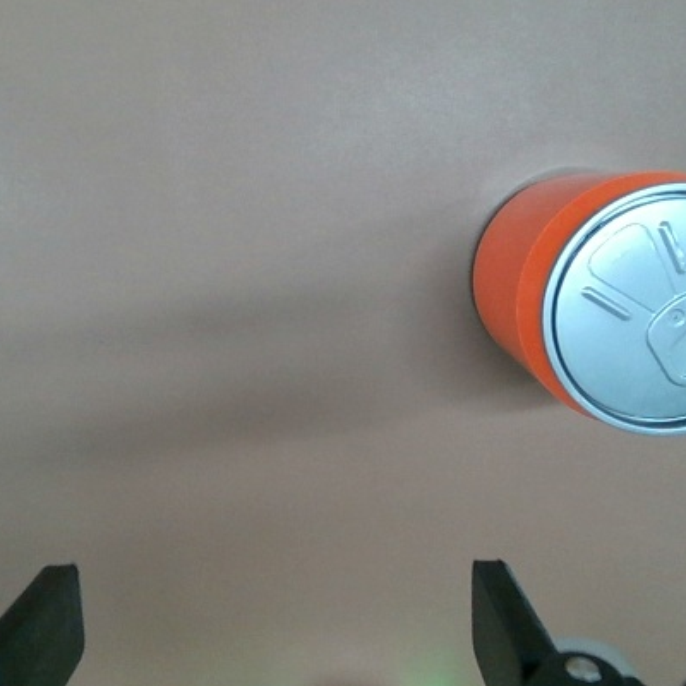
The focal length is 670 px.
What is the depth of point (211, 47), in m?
0.588
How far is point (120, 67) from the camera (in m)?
0.594
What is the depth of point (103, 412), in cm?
66.4
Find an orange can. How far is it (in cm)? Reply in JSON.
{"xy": [647, 292], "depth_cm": 41.6}
